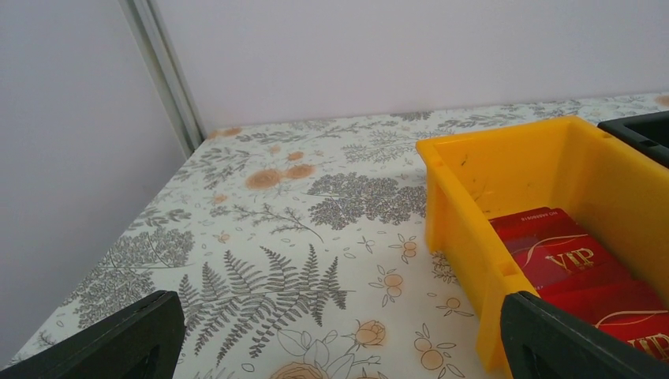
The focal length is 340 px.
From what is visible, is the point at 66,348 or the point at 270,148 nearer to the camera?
the point at 66,348

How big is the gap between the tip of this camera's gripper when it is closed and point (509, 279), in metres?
0.083

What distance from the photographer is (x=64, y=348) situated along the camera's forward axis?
62 millimetres

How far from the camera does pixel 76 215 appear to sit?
0.325 m

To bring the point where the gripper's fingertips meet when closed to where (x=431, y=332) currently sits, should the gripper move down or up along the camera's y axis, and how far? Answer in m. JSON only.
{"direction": "down", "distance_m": 0.054}

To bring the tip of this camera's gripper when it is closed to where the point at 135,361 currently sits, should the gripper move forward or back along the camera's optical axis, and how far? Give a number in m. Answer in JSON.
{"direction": "back", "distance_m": 0.019}

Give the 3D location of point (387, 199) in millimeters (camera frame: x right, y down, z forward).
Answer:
(49, 10, 323)

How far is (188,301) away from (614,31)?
53.4 cm

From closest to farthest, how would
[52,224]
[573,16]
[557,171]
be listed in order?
[557,171] → [52,224] → [573,16]

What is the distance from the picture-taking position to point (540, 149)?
0.248 metres

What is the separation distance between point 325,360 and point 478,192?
16.3 centimetres

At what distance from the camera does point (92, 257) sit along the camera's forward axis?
1.107 feet

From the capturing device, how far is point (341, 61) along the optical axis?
1.479 ft

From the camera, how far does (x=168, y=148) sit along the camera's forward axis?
0.467 meters

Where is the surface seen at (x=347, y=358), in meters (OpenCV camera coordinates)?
(0.007, 0.100, 0.201)

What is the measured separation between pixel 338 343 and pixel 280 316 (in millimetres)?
46

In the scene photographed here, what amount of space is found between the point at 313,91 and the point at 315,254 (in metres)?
0.279

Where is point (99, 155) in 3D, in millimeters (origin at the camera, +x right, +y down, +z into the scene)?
(-249, -35, 356)

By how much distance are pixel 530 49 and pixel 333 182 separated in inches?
11.86

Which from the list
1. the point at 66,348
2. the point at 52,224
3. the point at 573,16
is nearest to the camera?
the point at 66,348

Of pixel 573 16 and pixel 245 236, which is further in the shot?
pixel 573 16

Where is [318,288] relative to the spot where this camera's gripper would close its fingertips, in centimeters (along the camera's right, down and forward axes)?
(-1.5, 3.8, 15.1)

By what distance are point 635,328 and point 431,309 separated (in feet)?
0.345

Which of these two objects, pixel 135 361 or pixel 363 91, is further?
pixel 363 91

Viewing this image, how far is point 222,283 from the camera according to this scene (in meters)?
0.262

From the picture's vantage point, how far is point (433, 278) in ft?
0.789

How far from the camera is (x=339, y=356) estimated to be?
20.3cm
